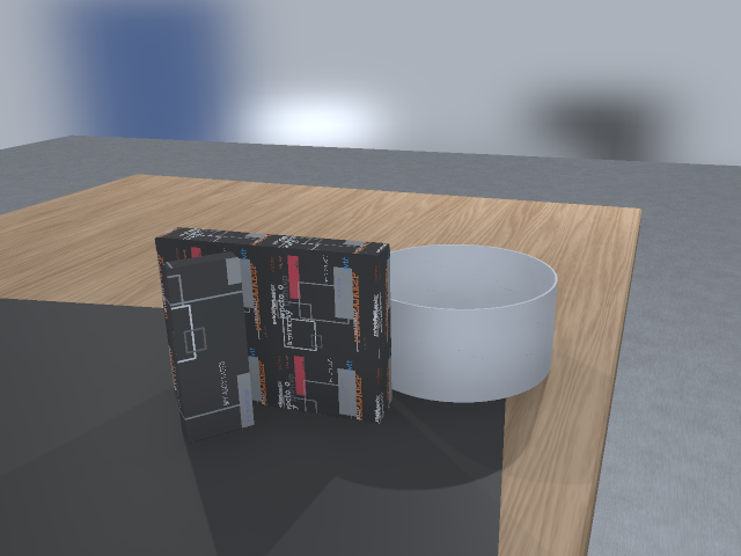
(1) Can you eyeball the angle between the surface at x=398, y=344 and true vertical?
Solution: 0 degrees.
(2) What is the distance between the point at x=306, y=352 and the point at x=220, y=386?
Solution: 5 cm.
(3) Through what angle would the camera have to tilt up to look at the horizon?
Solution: 20 degrees.
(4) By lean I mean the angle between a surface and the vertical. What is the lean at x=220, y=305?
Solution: 0 degrees.
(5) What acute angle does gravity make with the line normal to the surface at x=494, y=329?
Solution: 90 degrees.
